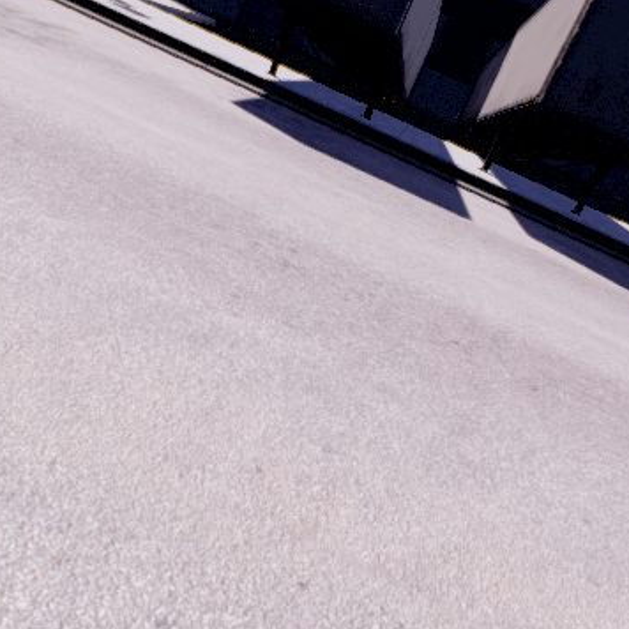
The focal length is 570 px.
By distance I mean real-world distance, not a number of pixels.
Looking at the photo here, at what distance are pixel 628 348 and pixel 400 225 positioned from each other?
251 cm

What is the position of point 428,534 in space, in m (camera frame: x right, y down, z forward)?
(0.41, 0.78, 2.03)

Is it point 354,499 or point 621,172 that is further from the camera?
point 621,172

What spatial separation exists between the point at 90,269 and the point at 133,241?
1.56 ft

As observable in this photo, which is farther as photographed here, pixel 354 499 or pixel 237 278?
pixel 237 278

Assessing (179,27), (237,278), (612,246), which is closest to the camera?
(237,278)

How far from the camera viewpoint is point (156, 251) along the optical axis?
316 cm

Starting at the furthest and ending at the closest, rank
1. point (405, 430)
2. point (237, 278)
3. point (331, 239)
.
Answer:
1. point (331, 239)
2. point (237, 278)
3. point (405, 430)

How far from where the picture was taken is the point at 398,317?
368 centimetres

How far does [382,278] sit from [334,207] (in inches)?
59.7

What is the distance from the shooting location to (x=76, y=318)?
2.35 meters

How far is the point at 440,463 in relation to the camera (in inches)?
95.7

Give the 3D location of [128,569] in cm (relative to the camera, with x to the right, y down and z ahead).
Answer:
(-47, 65, 151)

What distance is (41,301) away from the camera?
7.77 ft

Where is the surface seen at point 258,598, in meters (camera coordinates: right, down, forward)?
(-0.15, 0.77, 1.57)

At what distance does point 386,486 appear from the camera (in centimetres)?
217

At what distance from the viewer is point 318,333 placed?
3.06m

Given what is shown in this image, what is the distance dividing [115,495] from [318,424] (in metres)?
0.89

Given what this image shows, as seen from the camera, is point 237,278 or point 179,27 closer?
point 237,278

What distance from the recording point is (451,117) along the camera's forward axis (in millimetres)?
22971

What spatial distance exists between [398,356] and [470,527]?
1191 millimetres

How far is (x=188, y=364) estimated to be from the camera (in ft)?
7.77

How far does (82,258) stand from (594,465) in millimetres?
2815
